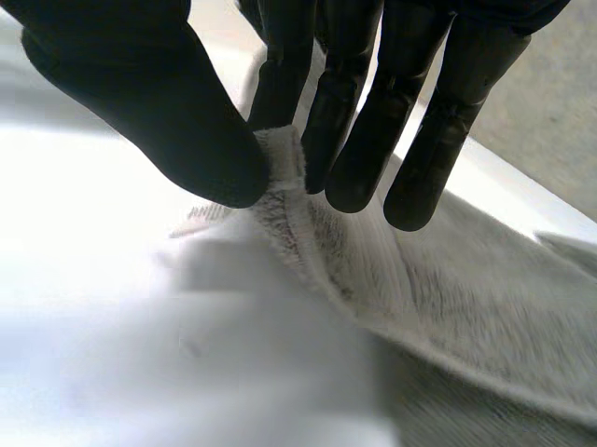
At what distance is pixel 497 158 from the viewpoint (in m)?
0.701

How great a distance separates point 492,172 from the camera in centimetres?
62.4

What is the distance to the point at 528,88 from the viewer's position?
66.8cm

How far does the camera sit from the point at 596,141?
1.928 ft

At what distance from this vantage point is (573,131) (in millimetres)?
612

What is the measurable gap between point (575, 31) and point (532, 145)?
0.628ft

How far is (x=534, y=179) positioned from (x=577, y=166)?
0.069m

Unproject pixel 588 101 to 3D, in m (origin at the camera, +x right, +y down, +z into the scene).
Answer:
(0.478, -0.194, 0.594)

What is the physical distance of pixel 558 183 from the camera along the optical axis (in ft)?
2.075

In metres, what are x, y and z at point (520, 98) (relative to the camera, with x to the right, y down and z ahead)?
(0.421, -0.229, 0.680)

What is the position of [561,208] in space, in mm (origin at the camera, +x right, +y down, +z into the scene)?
(429, -20, 587)

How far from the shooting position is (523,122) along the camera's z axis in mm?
676

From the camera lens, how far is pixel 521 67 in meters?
0.677

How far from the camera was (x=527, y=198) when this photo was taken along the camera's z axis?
571 mm
